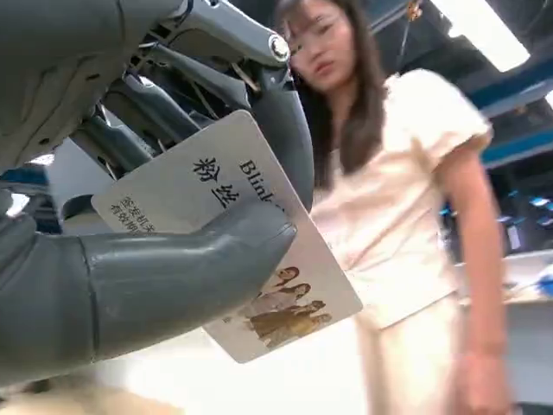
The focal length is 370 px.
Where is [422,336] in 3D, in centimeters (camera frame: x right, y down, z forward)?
(18.8, 16.8, 47.9)

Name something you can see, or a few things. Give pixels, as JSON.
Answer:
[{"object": "card", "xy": [195, 200]}]

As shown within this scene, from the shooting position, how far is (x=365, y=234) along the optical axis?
539 millimetres

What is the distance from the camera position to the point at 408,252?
1.736 feet

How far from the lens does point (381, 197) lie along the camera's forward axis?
553 mm

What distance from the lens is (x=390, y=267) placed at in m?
0.52

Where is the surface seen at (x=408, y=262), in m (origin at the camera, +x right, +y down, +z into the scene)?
(0.185, 0.077, 0.522)

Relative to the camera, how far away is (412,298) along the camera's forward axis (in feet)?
1.63

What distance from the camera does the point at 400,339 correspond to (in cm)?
48.1

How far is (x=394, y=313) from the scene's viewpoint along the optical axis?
491mm

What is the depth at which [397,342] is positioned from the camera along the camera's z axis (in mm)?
480
